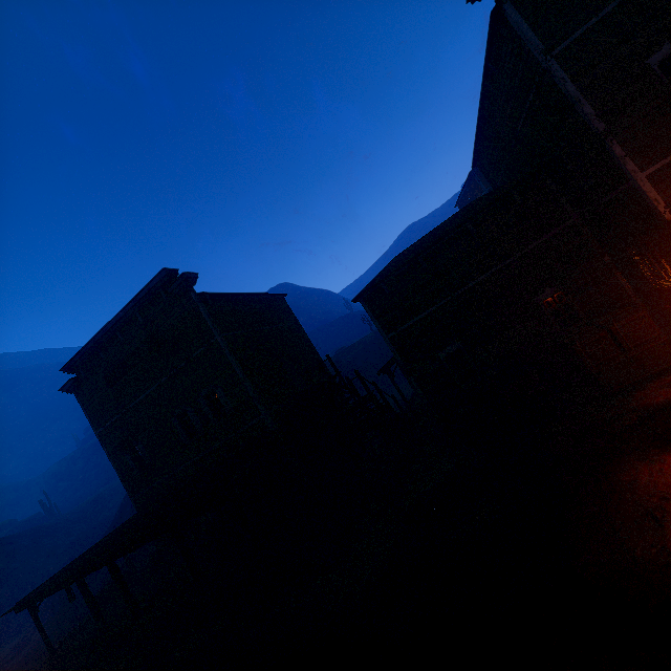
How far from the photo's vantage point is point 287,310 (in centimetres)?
2181

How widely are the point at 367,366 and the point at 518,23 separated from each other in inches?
1314

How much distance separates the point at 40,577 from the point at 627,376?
5481cm

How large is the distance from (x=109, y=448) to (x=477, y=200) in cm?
2165

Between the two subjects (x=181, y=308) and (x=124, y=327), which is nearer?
(x=181, y=308)

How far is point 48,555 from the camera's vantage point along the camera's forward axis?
129ft

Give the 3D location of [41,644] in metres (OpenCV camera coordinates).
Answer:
(-19.70, 20.68, 22.47)

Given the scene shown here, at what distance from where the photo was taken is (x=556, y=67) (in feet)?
29.4

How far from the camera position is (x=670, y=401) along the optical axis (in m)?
8.23

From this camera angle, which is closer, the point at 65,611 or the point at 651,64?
the point at 651,64

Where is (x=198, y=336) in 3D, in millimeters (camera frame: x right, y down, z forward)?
(-6165, 24, 15117)

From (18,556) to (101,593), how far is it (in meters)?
35.6

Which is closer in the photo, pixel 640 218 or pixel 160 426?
pixel 640 218

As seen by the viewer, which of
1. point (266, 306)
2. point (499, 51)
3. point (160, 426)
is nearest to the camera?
point (499, 51)

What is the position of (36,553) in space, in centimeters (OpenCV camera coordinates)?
(-3530, 2565, 3956)

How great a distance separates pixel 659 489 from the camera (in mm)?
6133

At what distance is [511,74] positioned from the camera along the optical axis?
1094cm

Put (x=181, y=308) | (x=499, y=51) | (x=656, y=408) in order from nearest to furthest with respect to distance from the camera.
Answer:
(x=656, y=408) < (x=499, y=51) < (x=181, y=308)

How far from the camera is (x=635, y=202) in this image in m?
9.23

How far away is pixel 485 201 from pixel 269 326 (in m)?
12.1

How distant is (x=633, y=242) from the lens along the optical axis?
34.4ft

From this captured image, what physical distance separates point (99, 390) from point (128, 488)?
538 cm

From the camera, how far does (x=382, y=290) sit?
1410 centimetres
